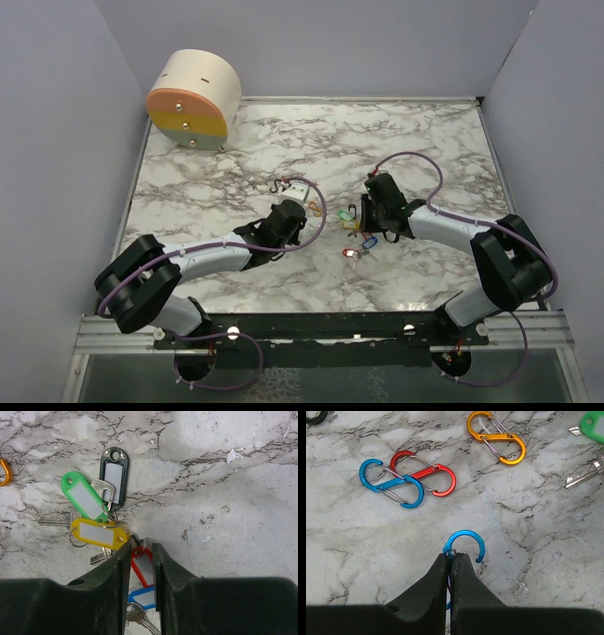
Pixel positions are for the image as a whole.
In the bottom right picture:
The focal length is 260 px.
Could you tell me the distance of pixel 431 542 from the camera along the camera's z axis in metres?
0.194

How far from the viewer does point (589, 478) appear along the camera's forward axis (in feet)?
0.631

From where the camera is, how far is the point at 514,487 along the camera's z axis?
19.5 centimetres

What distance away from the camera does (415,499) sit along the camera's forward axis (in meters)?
0.195

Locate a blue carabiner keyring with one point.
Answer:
(464, 544)

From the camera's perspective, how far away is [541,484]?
195 millimetres

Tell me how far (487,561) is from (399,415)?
0.128 m

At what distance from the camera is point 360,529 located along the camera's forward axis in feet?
0.639

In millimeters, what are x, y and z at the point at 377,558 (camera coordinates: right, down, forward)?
(-57, 26, 193)

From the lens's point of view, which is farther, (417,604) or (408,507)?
(408,507)

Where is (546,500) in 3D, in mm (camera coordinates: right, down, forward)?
(69, -17, 194)

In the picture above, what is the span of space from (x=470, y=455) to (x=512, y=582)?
100 mm

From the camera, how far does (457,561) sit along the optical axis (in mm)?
126

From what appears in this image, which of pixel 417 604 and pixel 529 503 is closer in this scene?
pixel 417 604

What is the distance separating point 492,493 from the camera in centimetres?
19.5

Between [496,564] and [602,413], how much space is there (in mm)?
140

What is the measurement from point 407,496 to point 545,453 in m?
0.109
